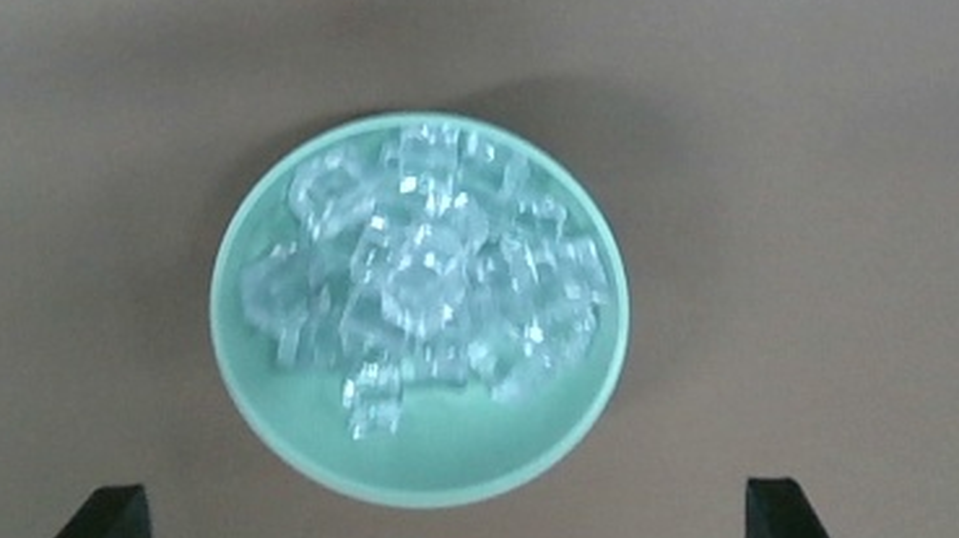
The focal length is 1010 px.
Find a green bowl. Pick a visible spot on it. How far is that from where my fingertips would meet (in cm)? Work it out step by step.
Where the fingertips would meet: pixel (448, 500), depth: about 16.4 cm
Green bowl: pixel (466, 448), depth: about 35.5 cm
Ahead = object depth - fingertip depth = 35.5 - 16.4 = 19.1 cm
Right of the fingertips: about -0.6 cm
Down from the fingertips: about 5.1 cm
Total distance = sqrt(ahead^2 + right^2 + down^2) = sqrt(19.1^2 + (-0.6)^2 + 5.1^2) = 19.8 cm
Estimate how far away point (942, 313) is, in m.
0.382
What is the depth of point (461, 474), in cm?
34.9
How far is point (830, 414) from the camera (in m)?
0.391
